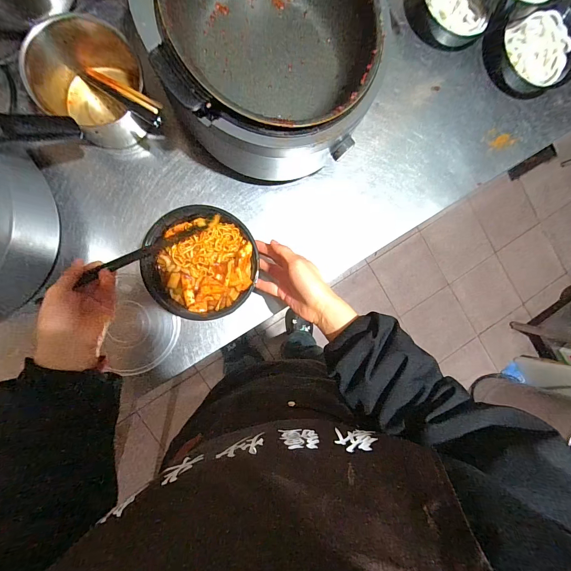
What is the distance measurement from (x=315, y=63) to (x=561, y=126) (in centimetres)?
58.6

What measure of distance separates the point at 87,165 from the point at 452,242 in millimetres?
1583

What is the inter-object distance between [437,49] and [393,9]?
113 mm

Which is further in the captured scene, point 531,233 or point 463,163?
point 531,233

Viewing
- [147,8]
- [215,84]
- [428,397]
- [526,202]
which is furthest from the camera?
[526,202]

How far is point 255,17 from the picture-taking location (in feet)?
1.600

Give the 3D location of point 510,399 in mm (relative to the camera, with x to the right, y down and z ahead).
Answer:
(1182, 602, 1499)

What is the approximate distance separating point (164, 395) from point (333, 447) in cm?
130.1

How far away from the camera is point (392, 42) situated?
61.8 centimetres

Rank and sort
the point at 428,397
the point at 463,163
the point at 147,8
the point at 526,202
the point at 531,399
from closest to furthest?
the point at 428,397 → the point at 147,8 → the point at 463,163 → the point at 531,399 → the point at 526,202

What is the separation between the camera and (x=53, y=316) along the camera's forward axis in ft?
1.209

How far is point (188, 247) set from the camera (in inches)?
18.69

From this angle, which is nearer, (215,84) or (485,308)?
(215,84)

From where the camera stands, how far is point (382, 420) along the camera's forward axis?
1.108 ft

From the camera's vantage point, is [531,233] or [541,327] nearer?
[541,327]

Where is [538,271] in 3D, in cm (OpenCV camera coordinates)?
(145.4, -7.5, 168.5)

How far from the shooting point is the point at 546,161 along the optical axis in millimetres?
1625

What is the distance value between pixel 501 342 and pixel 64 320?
6.364 ft

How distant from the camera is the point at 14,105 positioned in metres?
0.530

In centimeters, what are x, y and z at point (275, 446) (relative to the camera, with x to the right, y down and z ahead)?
(-0.6, 11.8, 21.6)

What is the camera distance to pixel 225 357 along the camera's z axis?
131.2 cm

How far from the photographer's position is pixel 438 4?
604 millimetres

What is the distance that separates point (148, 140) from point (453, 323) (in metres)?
1.601
